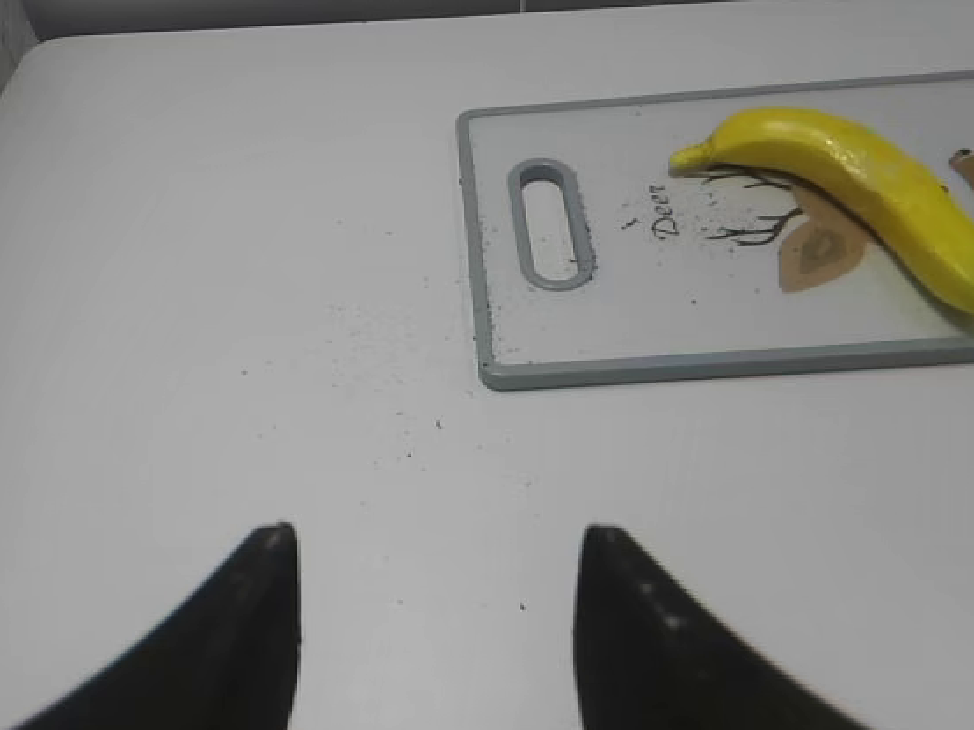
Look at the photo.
- How far ahead along the tool axis is the banana from the TCP? Answer in centimeters.
- Around 35.5 cm.
- how much left or right till im lined up with the banana
Answer in centimeters.
- Right 23.5 cm.
